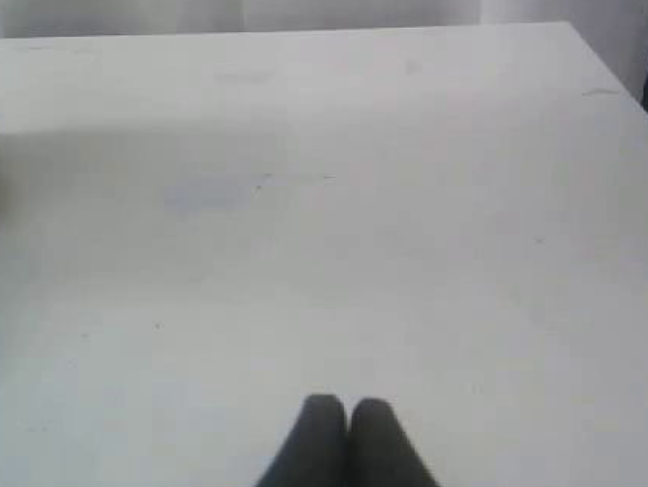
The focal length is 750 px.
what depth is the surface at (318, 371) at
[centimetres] 34.9 cm.
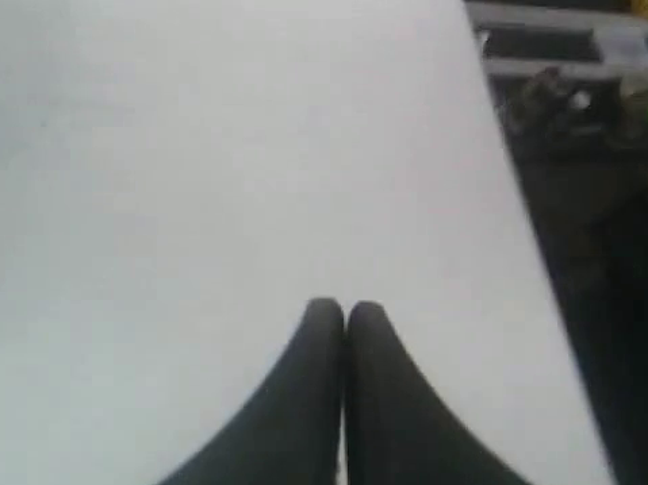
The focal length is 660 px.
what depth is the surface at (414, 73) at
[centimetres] 44.8 cm.
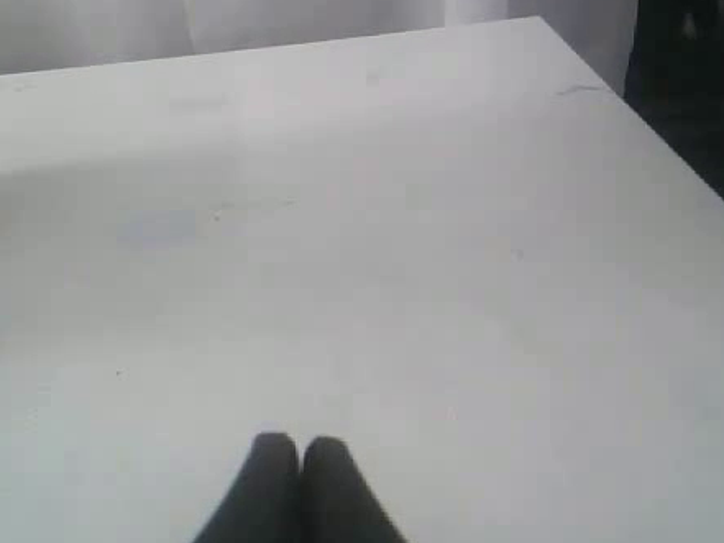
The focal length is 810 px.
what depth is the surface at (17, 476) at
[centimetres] 32.0 cm.
